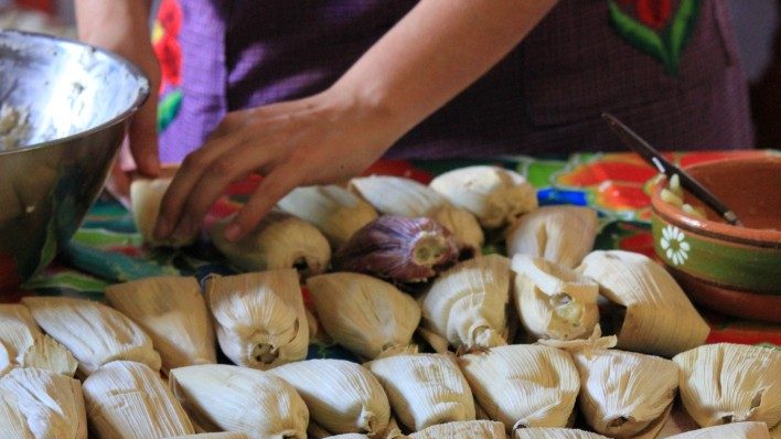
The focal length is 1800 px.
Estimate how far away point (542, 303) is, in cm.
130.7
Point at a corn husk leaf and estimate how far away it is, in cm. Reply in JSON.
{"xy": [93, 332], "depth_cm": 127.3}
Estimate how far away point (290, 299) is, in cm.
132.3
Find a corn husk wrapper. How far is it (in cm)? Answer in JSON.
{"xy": [243, 404], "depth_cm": 118.4}
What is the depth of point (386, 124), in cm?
149.5
